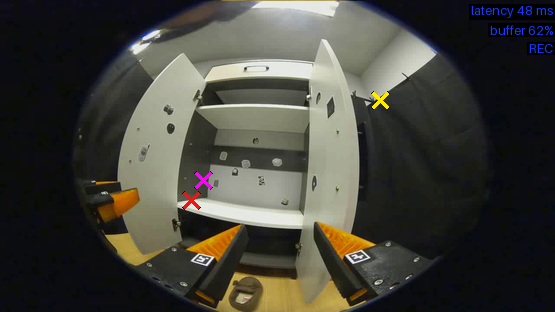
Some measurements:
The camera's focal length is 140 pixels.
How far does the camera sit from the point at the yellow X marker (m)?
0.798 m
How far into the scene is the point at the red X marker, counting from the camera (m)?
0.523 m
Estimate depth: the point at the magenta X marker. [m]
0.640 m
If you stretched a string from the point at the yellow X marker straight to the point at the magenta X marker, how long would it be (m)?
1.400 m
